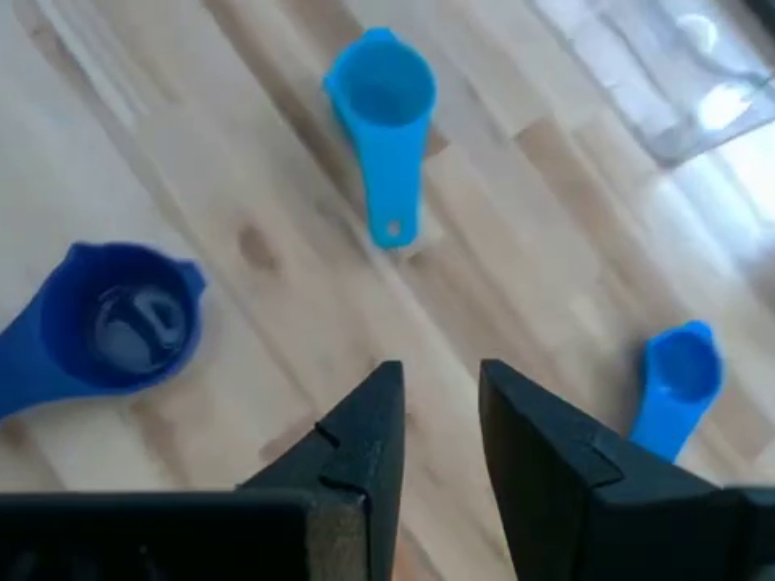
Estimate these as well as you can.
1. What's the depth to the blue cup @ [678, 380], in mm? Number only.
347
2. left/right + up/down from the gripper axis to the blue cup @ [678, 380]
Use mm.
177 to the right, 121 down
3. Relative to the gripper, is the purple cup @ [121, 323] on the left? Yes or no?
yes
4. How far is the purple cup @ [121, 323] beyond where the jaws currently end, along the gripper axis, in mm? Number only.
170
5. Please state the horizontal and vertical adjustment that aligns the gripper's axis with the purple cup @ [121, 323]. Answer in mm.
164 to the left, 63 down
